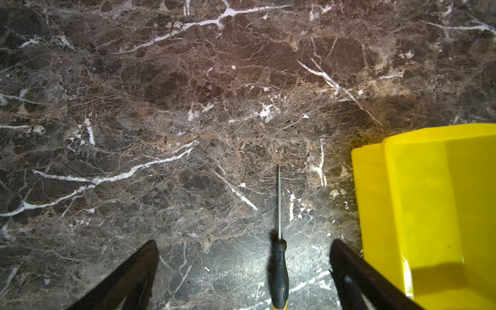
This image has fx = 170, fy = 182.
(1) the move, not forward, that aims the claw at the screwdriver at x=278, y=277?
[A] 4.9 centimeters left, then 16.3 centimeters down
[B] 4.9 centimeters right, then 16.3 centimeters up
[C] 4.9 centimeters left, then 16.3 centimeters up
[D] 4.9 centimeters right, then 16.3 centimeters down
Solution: D
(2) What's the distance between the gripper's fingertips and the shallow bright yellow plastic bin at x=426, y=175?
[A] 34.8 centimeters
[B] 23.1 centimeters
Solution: A
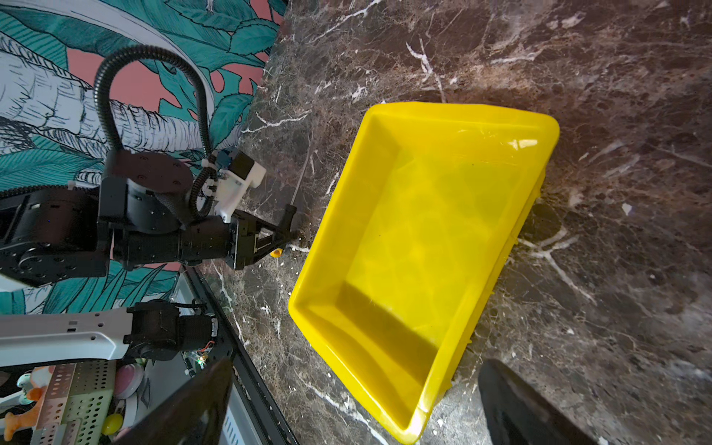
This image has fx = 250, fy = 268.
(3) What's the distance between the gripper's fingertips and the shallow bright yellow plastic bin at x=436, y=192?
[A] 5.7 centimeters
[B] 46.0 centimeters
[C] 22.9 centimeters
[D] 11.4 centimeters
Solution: C
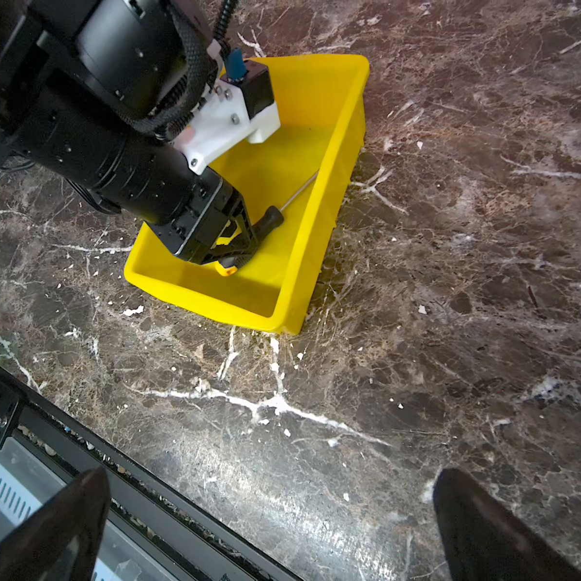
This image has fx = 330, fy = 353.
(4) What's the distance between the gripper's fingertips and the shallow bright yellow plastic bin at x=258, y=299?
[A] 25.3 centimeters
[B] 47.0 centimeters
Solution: A
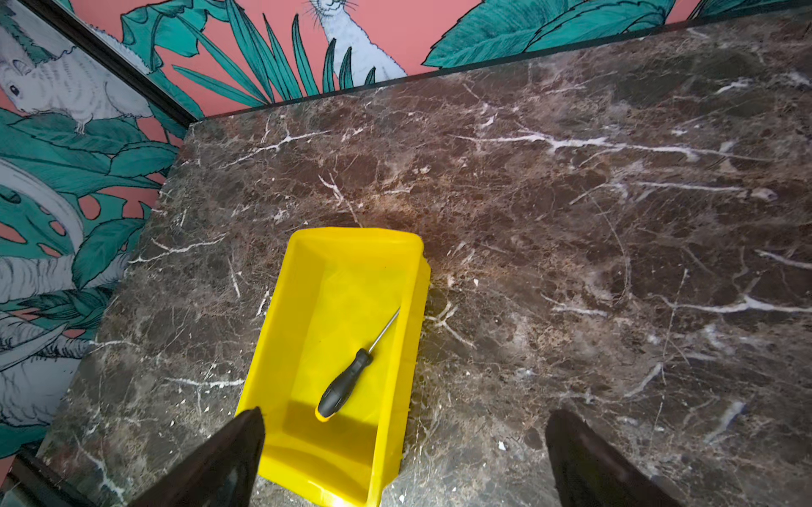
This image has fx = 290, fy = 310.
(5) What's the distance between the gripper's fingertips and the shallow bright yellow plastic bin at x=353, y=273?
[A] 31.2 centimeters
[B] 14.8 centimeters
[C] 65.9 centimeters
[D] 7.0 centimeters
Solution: A
